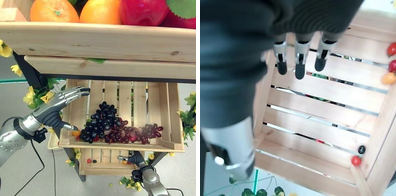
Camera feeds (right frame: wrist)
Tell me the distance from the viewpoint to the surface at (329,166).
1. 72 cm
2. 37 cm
2
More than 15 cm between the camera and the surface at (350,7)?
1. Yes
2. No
2
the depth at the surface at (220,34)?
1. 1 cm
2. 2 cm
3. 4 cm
3
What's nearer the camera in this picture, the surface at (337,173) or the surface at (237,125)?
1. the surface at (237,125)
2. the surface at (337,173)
1
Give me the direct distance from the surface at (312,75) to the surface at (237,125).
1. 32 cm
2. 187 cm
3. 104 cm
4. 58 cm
1
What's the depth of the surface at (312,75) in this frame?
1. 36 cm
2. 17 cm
1
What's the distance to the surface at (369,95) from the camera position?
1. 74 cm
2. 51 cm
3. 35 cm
3
